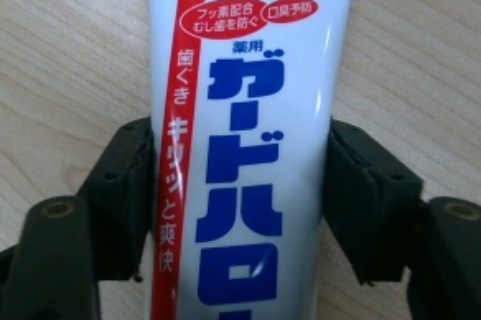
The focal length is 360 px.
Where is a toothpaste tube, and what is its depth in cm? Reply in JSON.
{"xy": [247, 35], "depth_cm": 9.8}
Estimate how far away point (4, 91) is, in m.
0.116
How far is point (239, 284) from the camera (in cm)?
7.1
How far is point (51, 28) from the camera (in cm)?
11.7
